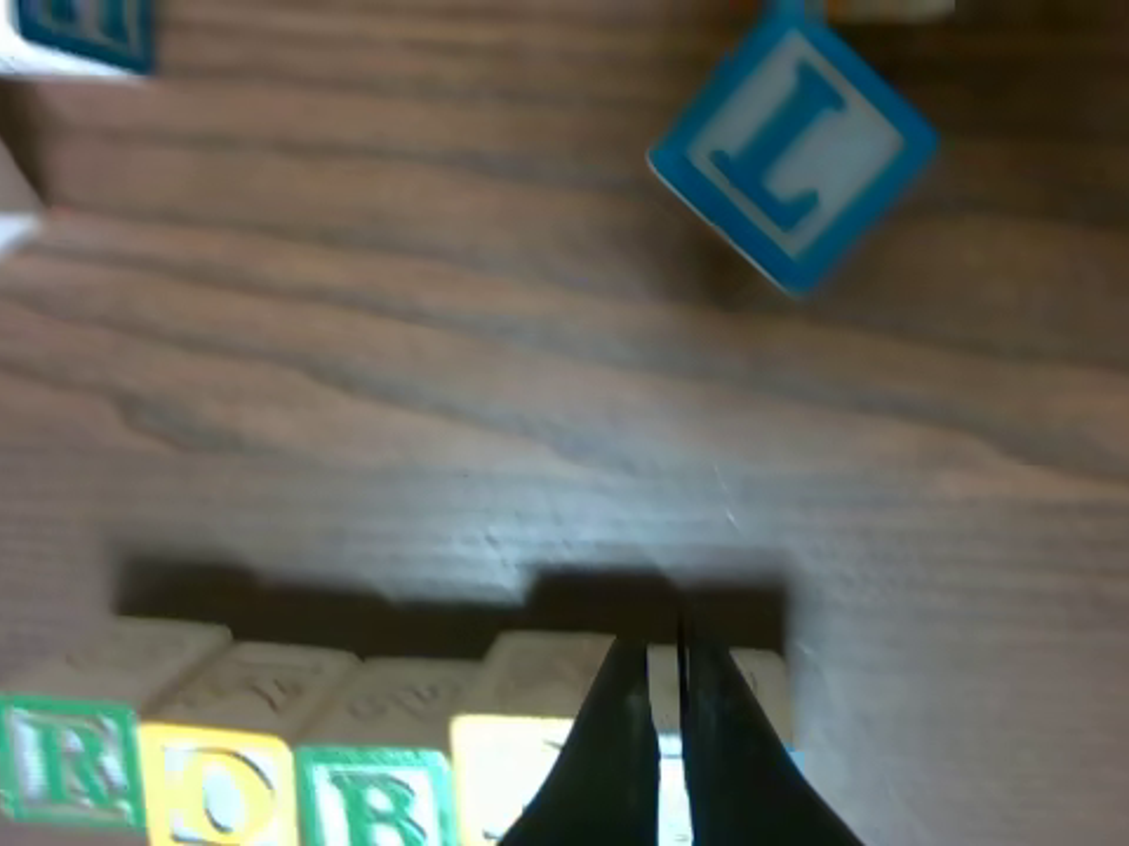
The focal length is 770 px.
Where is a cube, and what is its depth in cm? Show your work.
Pixel: (375, 760)
Edge pixels: (297, 752), (445, 752)
Size in pixels = 445 − 297 = 148 px
True size ≈ 2.8 cm
Distance = focal length × true size ÷ size in pixels = 770 × 2.8 ÷ 148 = 14.6 cm
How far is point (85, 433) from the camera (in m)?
0.162
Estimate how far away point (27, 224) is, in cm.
14.9
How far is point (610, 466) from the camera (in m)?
0.153
